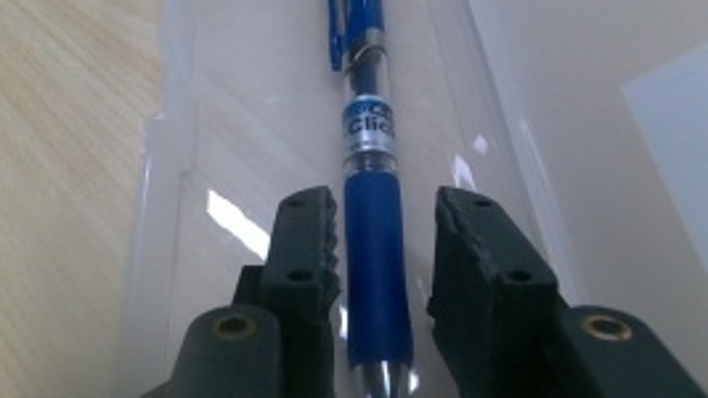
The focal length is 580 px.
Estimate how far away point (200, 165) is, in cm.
13.6
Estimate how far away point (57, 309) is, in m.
0.117
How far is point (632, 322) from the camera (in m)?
0.070
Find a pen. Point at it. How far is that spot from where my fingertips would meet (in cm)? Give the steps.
Where the fingertips would meet: at (378, 234), depth ≈ 11.2 cm
Pen: at (377, 338), depth ≈ 9.9 cm
Forward = object depth - fingertip depth = 9.9 - 11.2 = -1.3 cm
Right of the fingertips ≈ -0.1 cm
Down from the fingertips ≈ 1.7 cm
Total distance = sqrt(forward^2 + right^2 + down^2) = sqrt((-1.3)^2 + (-0.1)^2 + 1.7^2) = 2.1 cm
